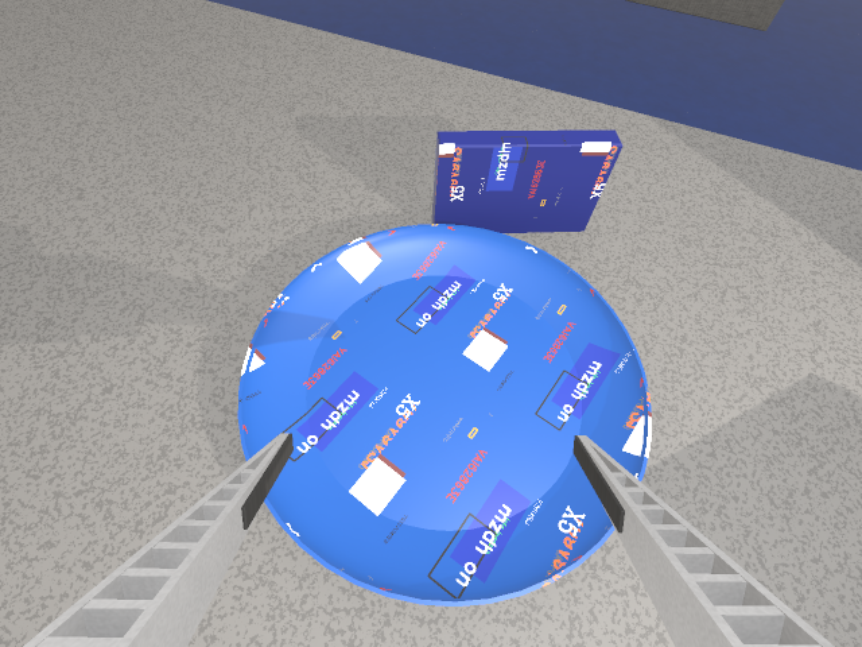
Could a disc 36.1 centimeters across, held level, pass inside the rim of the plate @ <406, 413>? No
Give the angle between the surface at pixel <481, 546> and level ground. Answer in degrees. 21 deg
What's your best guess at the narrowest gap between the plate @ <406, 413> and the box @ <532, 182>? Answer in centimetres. 0.7 centimeters
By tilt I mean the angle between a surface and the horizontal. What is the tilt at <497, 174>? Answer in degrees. 90 deg
